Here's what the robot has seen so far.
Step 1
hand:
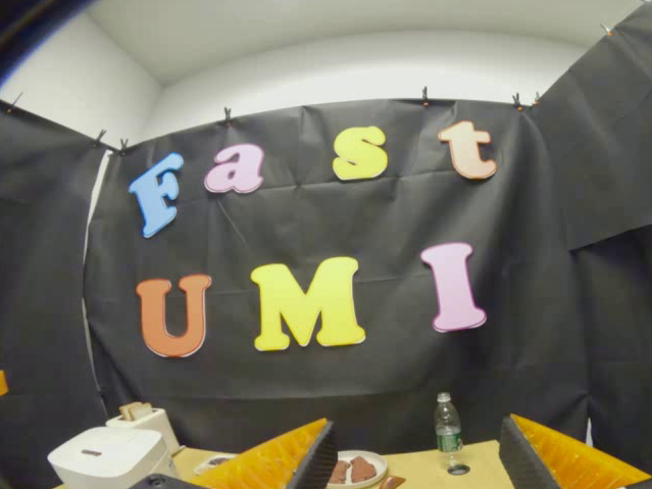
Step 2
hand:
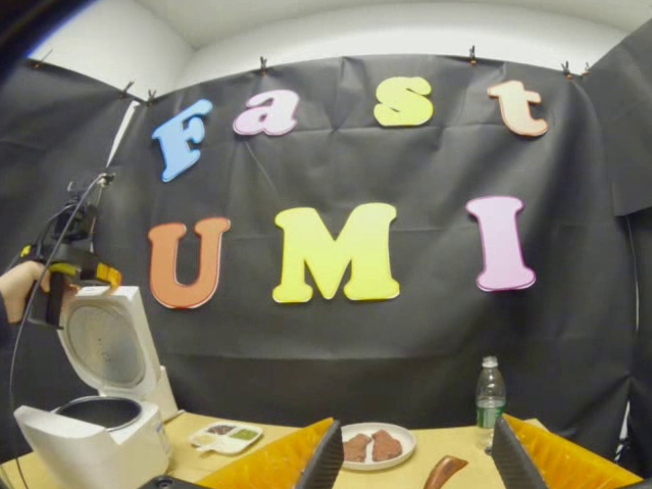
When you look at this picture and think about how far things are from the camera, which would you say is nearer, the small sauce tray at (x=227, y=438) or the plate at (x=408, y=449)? The plate
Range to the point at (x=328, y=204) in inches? 38.0 inches
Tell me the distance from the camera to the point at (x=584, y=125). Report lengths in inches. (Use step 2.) 33.8 inches
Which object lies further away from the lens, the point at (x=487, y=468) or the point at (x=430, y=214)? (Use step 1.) The point at (x=430, y=214)
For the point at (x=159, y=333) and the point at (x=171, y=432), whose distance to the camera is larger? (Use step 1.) The point at (x=159, y=333)
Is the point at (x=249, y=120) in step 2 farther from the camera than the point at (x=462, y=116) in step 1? No
